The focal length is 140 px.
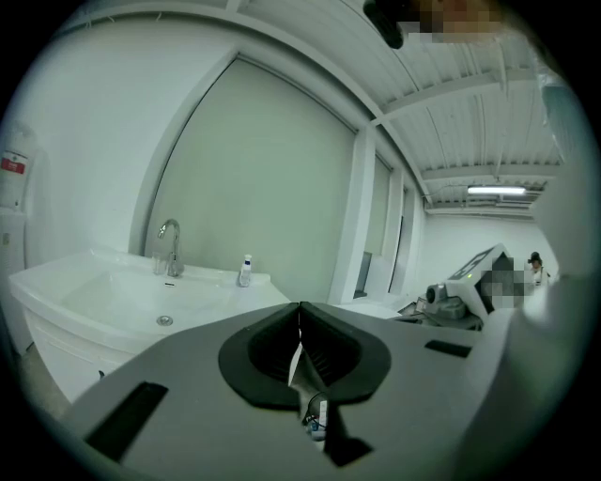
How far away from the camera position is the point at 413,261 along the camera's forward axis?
2548 mm

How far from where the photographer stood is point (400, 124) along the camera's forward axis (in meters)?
1.361

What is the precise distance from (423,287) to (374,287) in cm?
217.8

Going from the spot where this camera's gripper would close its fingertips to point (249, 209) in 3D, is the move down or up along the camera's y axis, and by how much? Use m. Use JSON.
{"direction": "up", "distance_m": 0.242}

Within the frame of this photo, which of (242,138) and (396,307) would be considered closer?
(242,138)

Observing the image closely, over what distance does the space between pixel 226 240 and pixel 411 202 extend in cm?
321.8

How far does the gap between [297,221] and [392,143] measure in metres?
2.027

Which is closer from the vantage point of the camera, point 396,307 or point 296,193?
point 296,193

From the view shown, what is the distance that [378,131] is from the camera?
148.3 centimetres

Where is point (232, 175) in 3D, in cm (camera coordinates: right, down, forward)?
(-42.4, -40.3, 80.0)

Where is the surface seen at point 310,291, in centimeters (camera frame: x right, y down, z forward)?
(9.6, 48.0, 123.6)

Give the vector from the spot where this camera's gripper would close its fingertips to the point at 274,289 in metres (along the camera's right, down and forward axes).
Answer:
(-0.138, 0.211, 0.592)

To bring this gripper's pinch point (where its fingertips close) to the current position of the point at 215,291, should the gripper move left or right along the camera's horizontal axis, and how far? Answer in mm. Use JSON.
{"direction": "left", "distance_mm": 383}

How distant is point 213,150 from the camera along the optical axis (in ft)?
2.345

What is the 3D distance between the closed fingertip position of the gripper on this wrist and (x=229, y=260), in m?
0.859

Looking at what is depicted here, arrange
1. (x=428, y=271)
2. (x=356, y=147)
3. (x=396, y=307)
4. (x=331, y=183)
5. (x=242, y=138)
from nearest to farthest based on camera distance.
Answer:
1. (x=242, y=138)
2. (x=331, y=183)
3. (x=356, y=147)
4. (x=396, y=307)
5. (x=428, y=271)

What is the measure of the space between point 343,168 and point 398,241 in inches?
80.53

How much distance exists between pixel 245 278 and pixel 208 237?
35.8cm

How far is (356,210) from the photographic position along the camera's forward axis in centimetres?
134.5

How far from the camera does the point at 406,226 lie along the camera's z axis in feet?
7.931

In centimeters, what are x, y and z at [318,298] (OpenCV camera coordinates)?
(18.5, 57.7, 130.5)

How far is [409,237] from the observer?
2342 millimetres

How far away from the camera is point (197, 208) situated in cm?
70.8

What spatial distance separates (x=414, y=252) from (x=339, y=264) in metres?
2.349

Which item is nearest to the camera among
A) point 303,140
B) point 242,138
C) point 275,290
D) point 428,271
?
point 275,290

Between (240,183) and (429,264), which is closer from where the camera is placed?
(240,183)

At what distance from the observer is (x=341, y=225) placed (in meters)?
1.386
